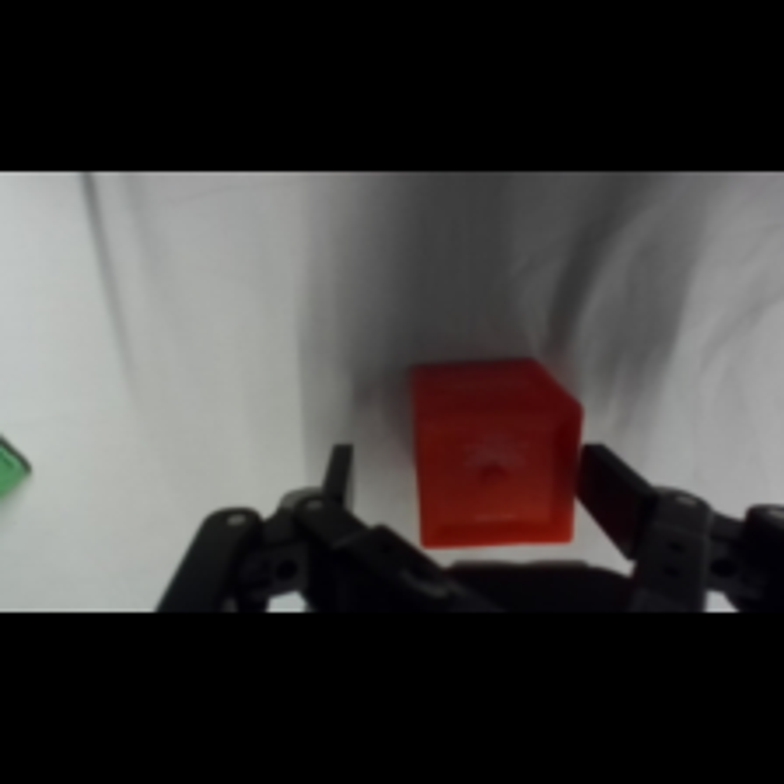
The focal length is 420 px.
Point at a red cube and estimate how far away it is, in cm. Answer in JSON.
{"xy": [495, 453], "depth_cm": 14.8}
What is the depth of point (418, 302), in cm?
17.5
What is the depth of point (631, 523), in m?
0.118
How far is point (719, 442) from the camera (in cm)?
19.4
